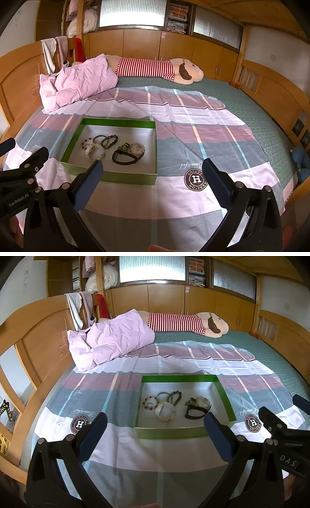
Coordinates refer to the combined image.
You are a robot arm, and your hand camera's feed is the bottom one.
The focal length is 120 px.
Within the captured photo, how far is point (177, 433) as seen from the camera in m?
0.278

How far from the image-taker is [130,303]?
103.8 centimetres

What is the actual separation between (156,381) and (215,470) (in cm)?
35.1

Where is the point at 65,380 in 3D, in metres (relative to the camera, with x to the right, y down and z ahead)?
(-0.478, 0.006, 0.499)

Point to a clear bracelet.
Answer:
(202, 401)

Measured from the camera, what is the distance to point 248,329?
1.172m

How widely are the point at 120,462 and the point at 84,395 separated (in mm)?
316

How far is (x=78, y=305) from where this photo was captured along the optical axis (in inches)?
22.34

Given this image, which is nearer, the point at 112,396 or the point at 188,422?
the point at 188,422

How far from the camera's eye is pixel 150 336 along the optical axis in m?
0.742

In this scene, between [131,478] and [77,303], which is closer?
[131,478]

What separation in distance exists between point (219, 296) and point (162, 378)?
1.298m

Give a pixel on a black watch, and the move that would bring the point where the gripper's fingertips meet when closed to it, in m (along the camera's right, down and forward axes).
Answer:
(195,412), offset (0.131, 0.075, 0.236)

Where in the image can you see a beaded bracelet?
(150, 404)

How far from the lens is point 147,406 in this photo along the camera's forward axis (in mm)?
395

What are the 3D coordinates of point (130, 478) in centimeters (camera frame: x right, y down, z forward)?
(-6.0, 24.6, 21.4)

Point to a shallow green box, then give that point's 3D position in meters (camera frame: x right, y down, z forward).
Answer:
[170,433], at (0.039, 0.137, 0.276)

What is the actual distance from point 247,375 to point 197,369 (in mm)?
300

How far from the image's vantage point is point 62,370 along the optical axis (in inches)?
20.43

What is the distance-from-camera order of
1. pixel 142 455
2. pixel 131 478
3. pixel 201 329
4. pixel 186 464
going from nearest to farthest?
1. pixel 131 478
2. pixel 186 464
3. pixel 142 455
4. pixel 201 329

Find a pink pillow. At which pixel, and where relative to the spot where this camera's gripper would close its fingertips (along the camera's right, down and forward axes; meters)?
[108,341], offset (-0.261, -0.246, 0.483)

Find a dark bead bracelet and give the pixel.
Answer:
(174, 396)

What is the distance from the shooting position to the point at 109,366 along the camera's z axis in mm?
593
